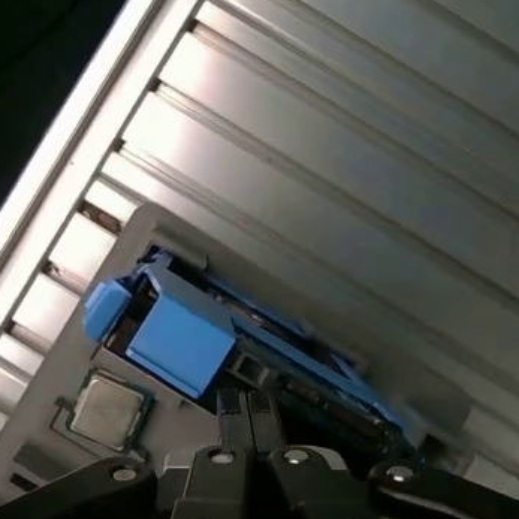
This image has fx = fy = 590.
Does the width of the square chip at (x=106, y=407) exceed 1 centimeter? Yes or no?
Yes

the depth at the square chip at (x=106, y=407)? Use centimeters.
31.3 centimeters

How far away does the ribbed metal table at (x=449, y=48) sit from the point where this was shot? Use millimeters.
335 millimeters

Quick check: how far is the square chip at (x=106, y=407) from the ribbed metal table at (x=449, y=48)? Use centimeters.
27.5 centimeters

